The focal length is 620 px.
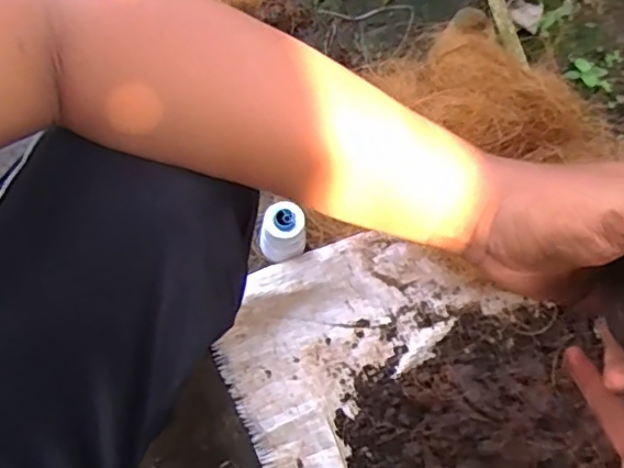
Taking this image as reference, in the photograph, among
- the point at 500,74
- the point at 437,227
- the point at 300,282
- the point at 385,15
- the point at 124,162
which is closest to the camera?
the point at 437,227

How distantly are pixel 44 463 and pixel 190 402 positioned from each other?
0.359 meters

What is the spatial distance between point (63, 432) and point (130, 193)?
0.548 feet

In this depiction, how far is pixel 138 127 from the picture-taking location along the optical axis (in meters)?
0.313

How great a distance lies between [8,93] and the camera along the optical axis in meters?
0.295

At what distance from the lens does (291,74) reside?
29.6cm

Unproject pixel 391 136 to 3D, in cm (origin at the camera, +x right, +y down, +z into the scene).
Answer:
(3.8, -4.6, 29.7)

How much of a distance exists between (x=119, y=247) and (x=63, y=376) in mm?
94

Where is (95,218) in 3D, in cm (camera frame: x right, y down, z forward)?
(-12.7, -0.9, 35.9)

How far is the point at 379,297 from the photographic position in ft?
2.663

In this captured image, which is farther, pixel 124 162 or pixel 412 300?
pixel 412 300

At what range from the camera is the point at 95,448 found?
15.94 inches

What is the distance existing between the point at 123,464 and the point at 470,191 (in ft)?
0.977

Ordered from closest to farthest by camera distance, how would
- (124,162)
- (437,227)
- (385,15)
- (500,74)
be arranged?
(437,227) < (124,162) < (500,74) < (385,15)

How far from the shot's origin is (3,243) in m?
0.367

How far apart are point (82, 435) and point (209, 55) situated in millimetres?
261

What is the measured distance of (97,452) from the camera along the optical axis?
40.6 cm

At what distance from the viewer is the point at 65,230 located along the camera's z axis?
36.2cm

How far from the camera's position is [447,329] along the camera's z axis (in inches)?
31.58

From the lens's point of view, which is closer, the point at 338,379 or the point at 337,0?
the point at 338,379

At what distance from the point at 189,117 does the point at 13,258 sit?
15.5cm

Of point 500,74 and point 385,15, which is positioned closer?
point 500,74

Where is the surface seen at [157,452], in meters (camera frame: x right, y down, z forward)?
(-0.185, 0.262, 0.740)
